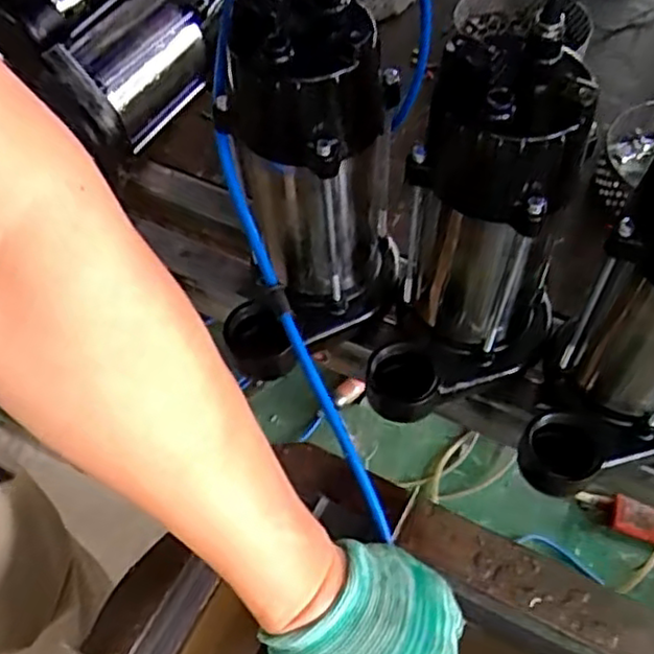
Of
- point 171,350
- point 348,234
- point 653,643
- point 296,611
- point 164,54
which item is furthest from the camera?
point 164,54

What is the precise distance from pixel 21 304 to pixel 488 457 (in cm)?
118.4

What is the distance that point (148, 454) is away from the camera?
316 mm

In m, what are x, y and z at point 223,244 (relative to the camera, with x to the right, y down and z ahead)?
(-0.093, -0.072, 0.668)

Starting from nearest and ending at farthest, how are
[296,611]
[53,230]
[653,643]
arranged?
[53,230] → [296,611] → [653,643]

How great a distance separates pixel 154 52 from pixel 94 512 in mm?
920

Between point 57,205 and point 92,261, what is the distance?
2.3cm

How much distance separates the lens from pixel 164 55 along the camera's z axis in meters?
0.684

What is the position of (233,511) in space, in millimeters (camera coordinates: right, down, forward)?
(-44, 89, 341)

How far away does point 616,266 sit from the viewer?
41.0 cm

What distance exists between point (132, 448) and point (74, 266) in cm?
8.5

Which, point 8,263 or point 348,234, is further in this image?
point 348,234

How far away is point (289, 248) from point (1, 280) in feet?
0.910

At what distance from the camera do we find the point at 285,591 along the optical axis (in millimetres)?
357

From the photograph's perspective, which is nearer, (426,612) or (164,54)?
(426,612)

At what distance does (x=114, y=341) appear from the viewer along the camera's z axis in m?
0.287

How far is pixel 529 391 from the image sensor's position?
1.786 feet

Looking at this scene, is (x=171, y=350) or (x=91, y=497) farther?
(x=91, y=497)

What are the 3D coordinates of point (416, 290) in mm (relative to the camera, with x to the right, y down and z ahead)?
(68, -26, 539)

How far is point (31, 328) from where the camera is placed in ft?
0.924

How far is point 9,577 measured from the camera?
56.1 cm

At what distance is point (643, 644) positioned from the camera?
1.432 ft

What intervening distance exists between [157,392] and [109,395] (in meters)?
0.019
